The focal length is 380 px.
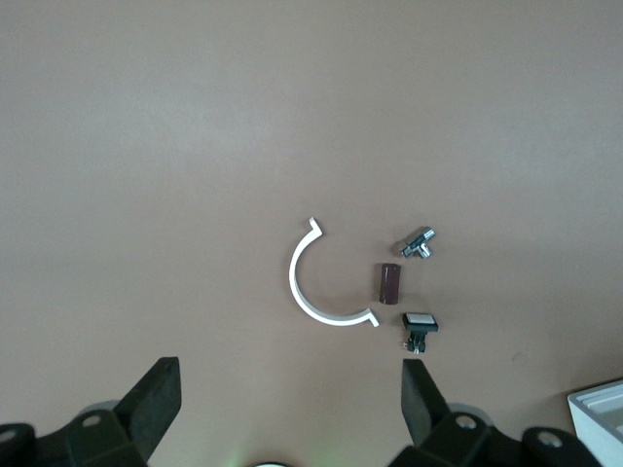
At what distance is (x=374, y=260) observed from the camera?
605mm

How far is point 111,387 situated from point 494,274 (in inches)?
26.57

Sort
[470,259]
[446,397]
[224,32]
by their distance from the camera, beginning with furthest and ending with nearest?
[446,397] > [470,259] > [224,32]

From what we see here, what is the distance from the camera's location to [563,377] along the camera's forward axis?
63.4 cm

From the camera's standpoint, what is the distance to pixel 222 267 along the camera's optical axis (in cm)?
61.1

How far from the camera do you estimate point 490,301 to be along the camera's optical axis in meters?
0.61

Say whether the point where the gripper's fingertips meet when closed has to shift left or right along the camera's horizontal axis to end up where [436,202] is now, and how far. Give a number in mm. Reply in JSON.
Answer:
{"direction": "right", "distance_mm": 201}

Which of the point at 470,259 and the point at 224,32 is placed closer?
the point at 224,32

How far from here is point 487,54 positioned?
1.813 ft

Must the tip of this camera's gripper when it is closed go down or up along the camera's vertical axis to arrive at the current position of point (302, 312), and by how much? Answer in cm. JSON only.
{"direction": "down", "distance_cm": 6.1}

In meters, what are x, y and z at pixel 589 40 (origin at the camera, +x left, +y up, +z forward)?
(-0.402, 0.289, 0.548)

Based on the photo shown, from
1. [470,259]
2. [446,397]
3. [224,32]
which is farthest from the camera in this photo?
[446,397]

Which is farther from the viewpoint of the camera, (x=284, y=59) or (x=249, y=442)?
(x=249, y=442)

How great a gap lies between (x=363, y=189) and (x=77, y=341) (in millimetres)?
544

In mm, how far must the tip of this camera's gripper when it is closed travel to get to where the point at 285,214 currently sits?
444

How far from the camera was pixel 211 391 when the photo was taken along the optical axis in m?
0.65

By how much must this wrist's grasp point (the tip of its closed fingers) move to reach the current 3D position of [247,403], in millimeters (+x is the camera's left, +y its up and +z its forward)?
(105, -224, 485)

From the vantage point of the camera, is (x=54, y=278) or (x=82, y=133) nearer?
(x=82, y=133)

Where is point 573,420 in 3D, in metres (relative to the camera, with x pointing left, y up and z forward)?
(-0.431, -0.305, 0.622)

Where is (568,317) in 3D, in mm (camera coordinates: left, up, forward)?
(-418, -132, 616)

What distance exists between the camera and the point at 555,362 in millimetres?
629

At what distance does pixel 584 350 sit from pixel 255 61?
70.7cm

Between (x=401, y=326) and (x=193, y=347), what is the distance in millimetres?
351

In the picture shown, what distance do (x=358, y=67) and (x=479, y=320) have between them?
0.45 metres

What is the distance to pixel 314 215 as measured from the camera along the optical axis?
596 millimetres

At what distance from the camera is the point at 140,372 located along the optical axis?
643 mm

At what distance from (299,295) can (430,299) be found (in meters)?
0.21
